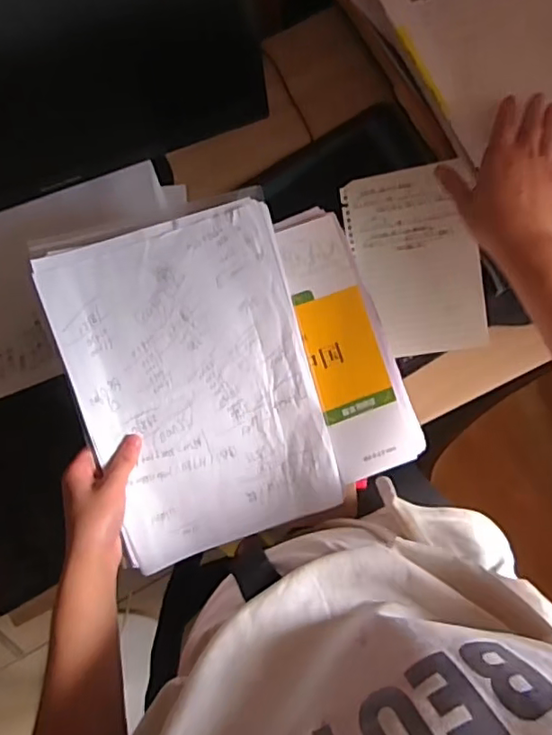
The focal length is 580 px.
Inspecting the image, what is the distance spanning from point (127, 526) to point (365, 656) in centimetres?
29.4

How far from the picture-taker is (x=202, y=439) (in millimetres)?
553

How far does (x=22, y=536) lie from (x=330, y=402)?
43.4cm

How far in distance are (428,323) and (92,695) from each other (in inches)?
19.18

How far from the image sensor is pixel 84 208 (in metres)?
0.671

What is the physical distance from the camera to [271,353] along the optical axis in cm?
55.4

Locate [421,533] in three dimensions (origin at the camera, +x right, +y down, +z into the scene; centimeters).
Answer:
(12.0, 13.7, 48.1)

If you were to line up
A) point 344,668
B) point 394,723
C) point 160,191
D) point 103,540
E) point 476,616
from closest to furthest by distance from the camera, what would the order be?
1. point 394,723
2. point 344,668
3. point 476,616
4. point 103,540
5. point 160,191

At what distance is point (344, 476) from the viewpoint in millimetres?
577

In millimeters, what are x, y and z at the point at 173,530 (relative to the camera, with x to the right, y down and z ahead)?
(-97, 154, 551)

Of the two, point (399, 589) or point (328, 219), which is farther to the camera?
point (328, 219)

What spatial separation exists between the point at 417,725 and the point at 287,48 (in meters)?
0.699

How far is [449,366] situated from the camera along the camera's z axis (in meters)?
0.677

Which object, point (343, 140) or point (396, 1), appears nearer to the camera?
point (396, 1)

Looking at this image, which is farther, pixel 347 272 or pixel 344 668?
pixel 347 272

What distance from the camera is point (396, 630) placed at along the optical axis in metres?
0.322

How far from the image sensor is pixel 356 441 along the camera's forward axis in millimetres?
581

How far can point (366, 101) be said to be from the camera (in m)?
0.690

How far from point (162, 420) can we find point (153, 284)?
5.03 inches

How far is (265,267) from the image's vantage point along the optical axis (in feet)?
1.816

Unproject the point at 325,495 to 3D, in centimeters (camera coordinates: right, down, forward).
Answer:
(4.7, 12.1, 54.9)

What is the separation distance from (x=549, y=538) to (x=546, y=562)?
3.9 cm

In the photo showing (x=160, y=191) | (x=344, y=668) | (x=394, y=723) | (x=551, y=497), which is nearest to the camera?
(x=394, y=723)
